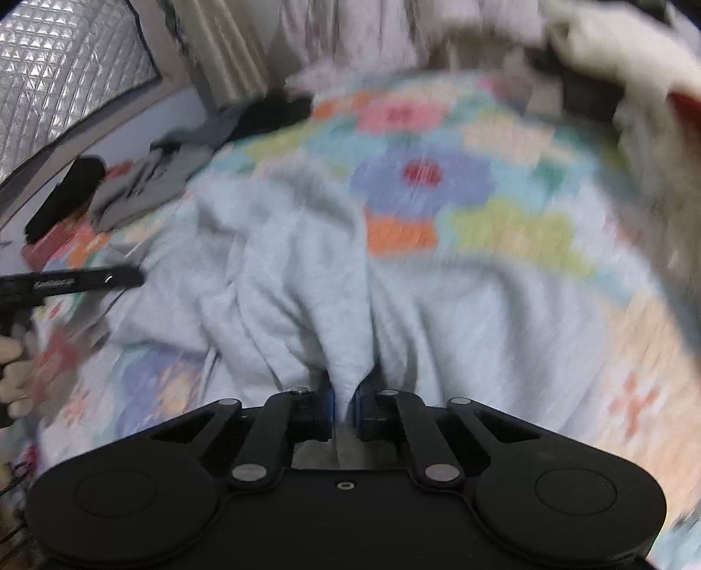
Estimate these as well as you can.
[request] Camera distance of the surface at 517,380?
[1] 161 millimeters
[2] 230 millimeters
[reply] [1]
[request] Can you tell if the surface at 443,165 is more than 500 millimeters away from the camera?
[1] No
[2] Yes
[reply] [1]
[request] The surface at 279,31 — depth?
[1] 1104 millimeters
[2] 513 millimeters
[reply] [1]
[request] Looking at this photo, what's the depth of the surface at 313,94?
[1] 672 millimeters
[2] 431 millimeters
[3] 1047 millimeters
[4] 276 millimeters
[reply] [1]
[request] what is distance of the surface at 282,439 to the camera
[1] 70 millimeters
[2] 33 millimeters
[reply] [1]
